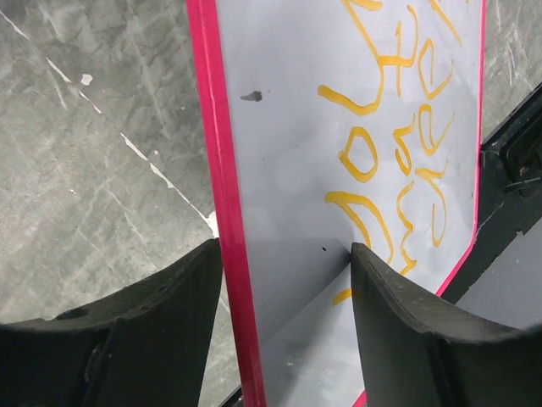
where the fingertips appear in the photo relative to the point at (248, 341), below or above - Above
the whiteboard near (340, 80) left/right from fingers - Right by 0.8in
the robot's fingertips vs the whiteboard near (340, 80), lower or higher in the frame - Lower
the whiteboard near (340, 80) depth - 5.5in
